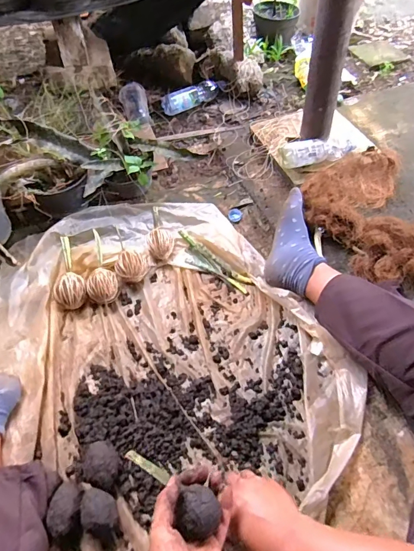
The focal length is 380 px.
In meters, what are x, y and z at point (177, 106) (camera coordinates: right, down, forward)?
(-0.097, -0.568, 1.218)

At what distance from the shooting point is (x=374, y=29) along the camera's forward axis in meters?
1.596

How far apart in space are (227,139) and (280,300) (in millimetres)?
601

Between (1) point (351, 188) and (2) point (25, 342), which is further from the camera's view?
(1) point (351, 188)

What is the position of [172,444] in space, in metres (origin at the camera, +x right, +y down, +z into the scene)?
(-0.050, 0.264, 0.675)

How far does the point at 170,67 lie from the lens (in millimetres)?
1299

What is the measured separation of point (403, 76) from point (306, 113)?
0.721 meters

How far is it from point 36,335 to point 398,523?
67.4 cm

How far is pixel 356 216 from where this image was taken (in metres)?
0.848

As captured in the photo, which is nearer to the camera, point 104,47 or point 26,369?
point 26,369

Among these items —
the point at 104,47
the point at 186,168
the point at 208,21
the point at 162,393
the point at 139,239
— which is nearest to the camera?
the point at 162,393

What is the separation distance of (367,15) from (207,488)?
2121 millimetres

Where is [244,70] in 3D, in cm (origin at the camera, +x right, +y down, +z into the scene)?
(13.0, -70.9, 122.0)

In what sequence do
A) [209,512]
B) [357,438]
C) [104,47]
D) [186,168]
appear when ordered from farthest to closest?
[104,47]
[186,168]
[357,438]
[209,512]

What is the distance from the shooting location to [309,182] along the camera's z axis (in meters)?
0.931

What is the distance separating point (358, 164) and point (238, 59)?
1.904ft

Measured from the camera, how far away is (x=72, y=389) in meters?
0.741

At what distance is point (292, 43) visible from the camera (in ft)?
4.615

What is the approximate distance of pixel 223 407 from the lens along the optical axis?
70.4 cm

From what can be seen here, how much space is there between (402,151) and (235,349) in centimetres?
80.7

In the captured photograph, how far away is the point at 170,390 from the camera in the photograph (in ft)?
2.374

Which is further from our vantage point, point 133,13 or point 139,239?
point 133,13

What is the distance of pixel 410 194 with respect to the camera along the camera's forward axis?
0.979 metres
